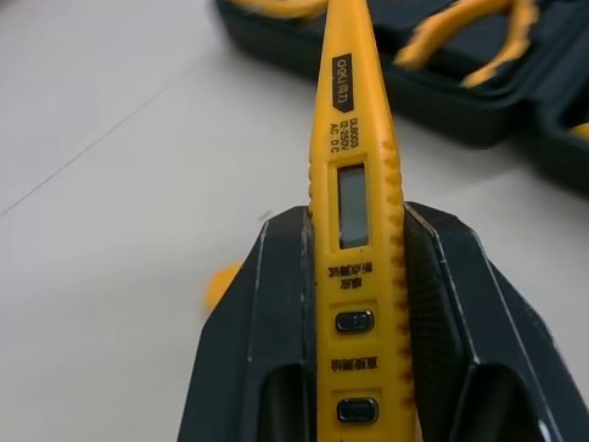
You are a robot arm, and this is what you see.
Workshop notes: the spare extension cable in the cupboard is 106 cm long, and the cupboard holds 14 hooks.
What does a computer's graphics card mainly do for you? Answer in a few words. It renders images for display.
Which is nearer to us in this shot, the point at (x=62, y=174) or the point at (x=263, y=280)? The point at (x=263, y=280).
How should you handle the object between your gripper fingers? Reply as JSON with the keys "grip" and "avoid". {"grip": "hold it gently but firmly by its ridged sides", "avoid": "pressing the buttons or squeezing the small display window"}
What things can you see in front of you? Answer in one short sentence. I can see a yellow voltage tester held in dark gripper fingers, a dark case with yellow-handled items, and a pale surface.
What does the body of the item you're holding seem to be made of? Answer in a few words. Hard yellow plastic.
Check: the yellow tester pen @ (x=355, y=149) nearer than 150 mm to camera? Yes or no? Yes.
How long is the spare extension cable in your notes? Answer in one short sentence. The spare extension cable is 106 cm long.
